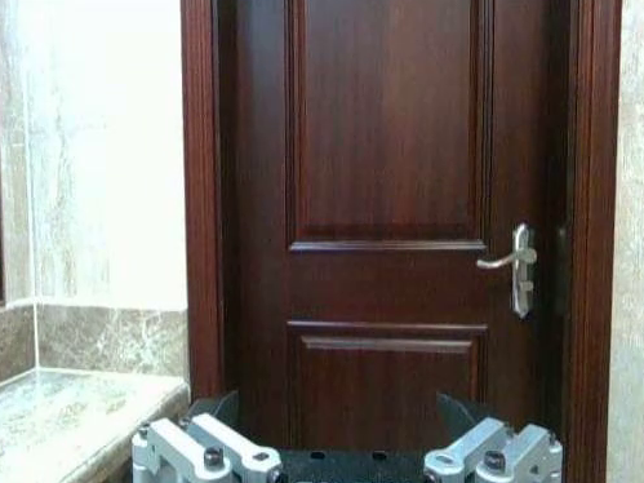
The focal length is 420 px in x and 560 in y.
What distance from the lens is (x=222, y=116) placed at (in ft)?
2.927

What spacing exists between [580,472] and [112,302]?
3.199 feet

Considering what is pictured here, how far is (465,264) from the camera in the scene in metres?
0.903

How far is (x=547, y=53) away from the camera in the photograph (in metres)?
0.876

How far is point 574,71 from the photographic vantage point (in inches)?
30.98

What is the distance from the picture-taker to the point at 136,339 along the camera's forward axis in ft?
2.893

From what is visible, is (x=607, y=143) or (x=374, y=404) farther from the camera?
(x=374, y=404)

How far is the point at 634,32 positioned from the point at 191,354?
965mm

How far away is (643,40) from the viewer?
76.8cm

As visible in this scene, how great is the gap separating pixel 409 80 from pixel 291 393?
59.0 centimetres

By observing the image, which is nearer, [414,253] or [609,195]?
[609,195]

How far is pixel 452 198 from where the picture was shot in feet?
2.976

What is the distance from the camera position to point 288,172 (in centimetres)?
95.5

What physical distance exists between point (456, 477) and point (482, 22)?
3.037 feet

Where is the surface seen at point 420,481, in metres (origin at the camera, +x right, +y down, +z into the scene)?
(0.030, 0.054, 0.123)

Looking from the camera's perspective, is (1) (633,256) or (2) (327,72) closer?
(1) (633,256)

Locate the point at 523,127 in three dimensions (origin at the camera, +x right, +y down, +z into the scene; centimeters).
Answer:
(42.4, -18.0, 88.5)

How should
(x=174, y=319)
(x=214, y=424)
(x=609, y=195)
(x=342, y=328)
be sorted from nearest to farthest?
1. (x=214, y=424)
2. (x=609, y=195)
3. (x=174, y=319)
4. (x=342, y=328)

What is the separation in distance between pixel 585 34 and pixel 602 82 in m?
0.072

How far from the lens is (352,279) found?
936 mm

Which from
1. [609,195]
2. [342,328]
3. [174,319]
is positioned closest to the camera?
[609,195]

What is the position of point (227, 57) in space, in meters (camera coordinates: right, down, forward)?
(-0.205, -0.300, 0.916)

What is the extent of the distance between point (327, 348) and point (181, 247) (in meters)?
0.361
